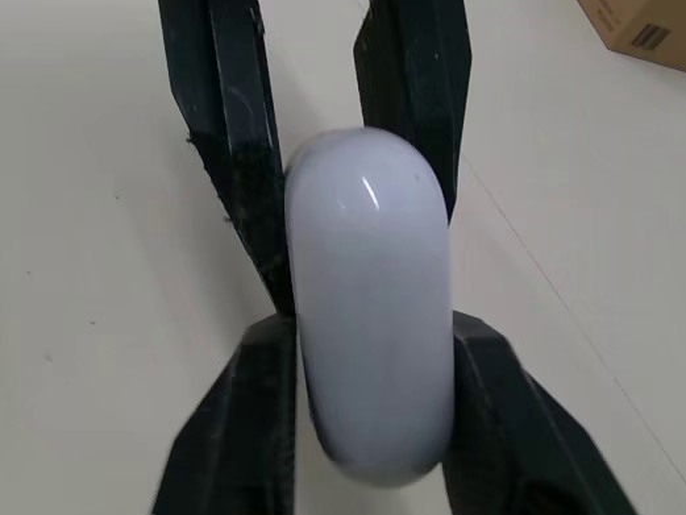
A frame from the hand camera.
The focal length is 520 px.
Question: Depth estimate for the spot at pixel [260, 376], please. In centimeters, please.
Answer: 6.8cm

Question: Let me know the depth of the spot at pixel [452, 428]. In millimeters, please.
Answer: 74mm

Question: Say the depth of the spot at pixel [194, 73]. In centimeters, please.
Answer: 8.6cm

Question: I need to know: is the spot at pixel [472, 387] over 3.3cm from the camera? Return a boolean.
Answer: true

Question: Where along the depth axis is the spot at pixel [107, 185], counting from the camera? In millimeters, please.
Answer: 205mm

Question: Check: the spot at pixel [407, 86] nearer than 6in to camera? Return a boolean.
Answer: true

